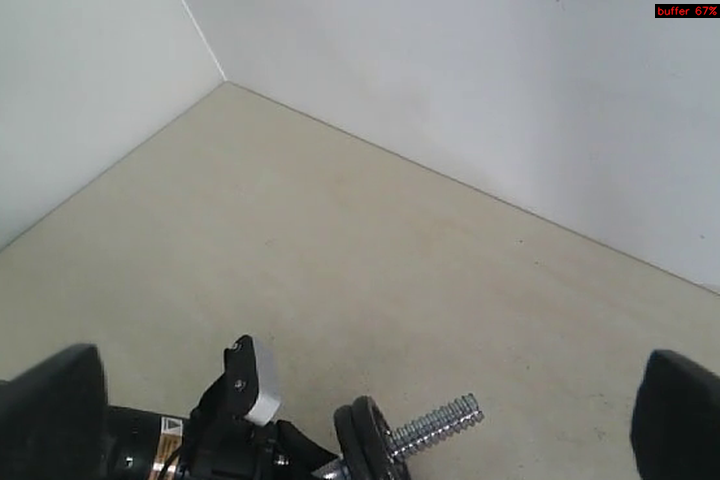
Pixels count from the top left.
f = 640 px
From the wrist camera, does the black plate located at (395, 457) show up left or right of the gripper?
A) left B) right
B) right
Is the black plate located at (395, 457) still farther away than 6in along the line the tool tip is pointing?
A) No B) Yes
B) Yes
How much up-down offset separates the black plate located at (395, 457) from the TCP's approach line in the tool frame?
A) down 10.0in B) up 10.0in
A) down 10.0in
